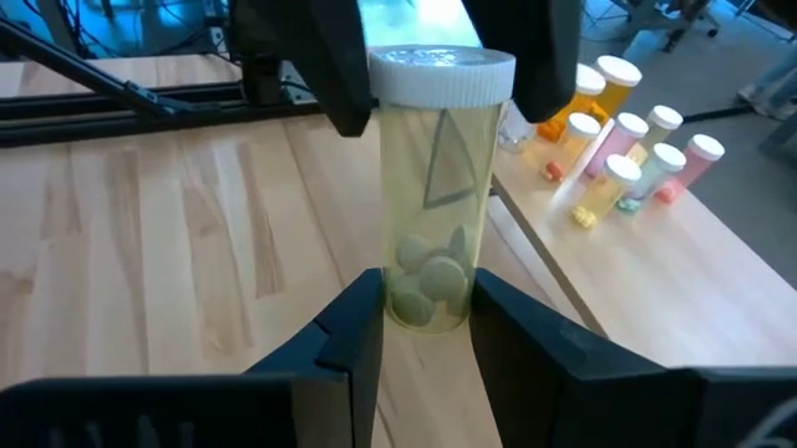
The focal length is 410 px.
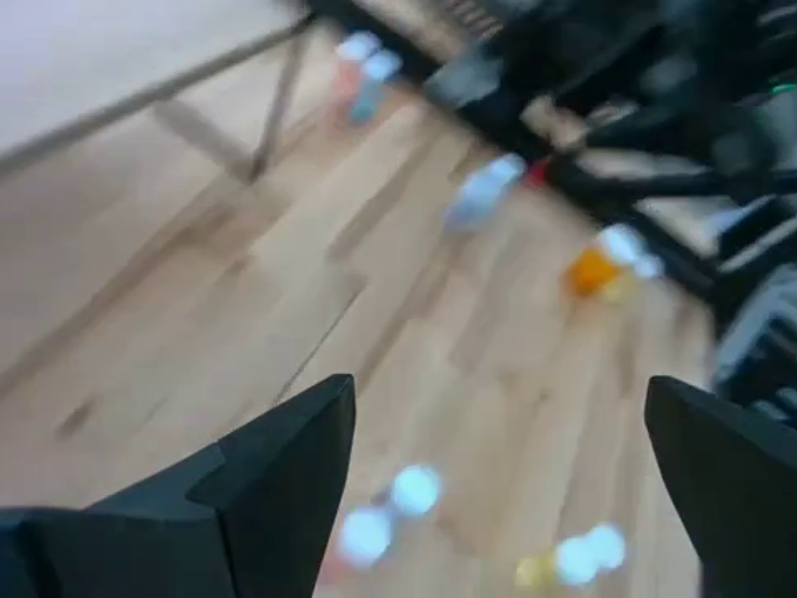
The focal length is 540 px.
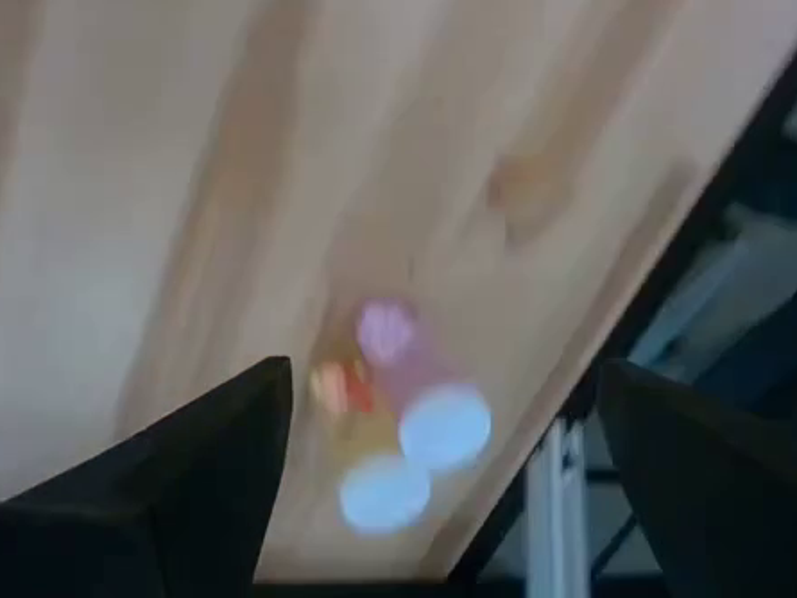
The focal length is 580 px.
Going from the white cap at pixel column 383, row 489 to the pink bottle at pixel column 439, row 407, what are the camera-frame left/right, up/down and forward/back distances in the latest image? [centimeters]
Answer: right 1.5 centimeters, then up 2.4 centimeters, then back 0.4 centimeters
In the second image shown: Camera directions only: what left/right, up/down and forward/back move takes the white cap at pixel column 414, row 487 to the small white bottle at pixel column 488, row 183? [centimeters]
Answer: right 5.4 centimeters, then up 21.3 centimeters, then forward 18.9 centimeters
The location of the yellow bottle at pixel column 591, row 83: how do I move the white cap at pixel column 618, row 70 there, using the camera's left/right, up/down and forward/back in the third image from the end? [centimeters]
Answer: left 3.9 centimeters, then down 2.1 centimeters, then back 2.5 centimeters
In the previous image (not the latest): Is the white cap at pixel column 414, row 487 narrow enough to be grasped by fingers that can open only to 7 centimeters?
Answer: yes
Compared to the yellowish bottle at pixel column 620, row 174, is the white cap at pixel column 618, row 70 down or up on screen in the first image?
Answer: up
